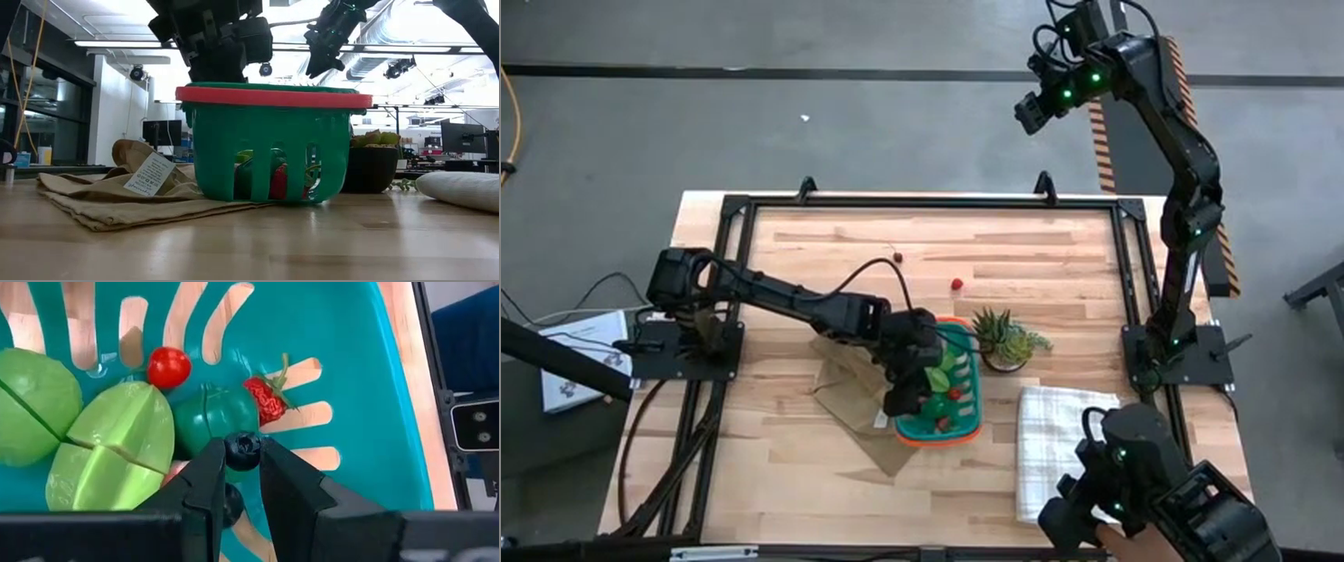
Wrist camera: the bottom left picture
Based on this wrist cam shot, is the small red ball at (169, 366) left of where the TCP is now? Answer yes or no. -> yes
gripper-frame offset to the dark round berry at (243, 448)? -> Shift 0.2 centimeters to the left, 0.5 centimeters up and 0.5 centimeters back.
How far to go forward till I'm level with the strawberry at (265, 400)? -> 6.5 centimeters along the approach axis.
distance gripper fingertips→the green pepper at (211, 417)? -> Around 4.3 centimeters to the green pepper at (211, 417).
